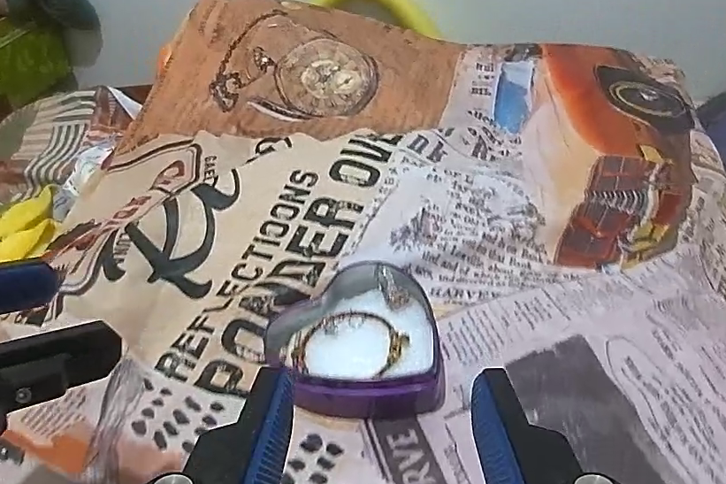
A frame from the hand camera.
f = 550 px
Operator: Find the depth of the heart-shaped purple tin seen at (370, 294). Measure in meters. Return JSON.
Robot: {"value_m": 0.350}
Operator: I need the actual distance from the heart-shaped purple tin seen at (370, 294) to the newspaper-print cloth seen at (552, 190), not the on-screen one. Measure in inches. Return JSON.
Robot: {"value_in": 8.8}
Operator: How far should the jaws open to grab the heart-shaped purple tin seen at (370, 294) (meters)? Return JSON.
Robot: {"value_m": 0.098}
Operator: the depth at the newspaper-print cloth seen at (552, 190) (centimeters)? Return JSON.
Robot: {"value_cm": 47.7}
